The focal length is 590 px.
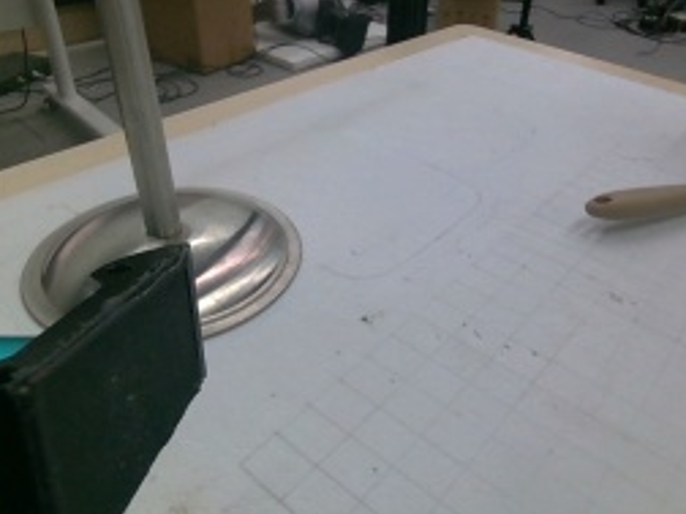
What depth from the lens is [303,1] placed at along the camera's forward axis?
2.39 metres

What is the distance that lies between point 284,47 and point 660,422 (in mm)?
2354

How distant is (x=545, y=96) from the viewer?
0.58 m

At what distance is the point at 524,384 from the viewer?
0.919 feet

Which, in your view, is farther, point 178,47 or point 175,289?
point 178,47

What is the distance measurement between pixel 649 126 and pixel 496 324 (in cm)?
34.2

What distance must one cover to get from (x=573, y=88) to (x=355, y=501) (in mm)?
523

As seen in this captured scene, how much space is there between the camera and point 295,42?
8.103 ft

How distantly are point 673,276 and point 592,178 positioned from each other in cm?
12.3

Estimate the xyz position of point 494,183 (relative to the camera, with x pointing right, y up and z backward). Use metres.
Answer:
(0.114, 0.056, -0.434)

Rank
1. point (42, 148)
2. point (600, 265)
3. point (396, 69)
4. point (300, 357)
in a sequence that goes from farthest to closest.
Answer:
1. point (42, 148)
2. point (396, 69)
3. point (600, 265)
4. point (300, 357)

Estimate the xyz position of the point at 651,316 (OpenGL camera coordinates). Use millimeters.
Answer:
(176, -34, -318)

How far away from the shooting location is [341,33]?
2.39 meters

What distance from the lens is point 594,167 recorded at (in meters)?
0.46

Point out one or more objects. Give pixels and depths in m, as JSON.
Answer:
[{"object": "spatula", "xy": [660, 199], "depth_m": 0.383}]

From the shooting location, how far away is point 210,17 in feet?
6.99

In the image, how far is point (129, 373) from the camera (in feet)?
0.24
